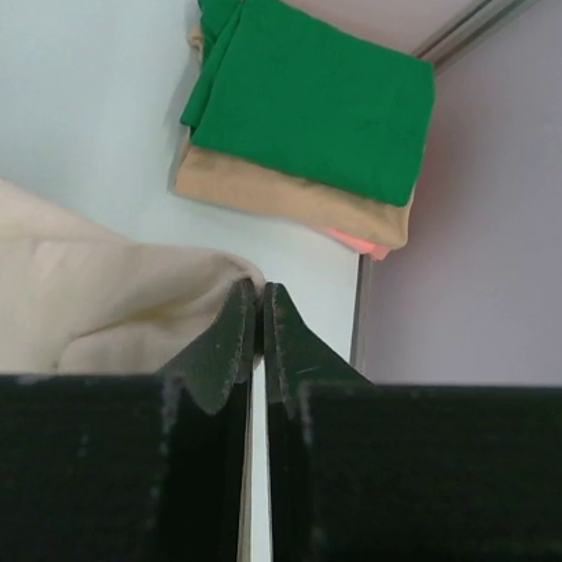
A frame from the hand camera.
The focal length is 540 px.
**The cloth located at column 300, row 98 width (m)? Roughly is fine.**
Approx. 0.22 metres

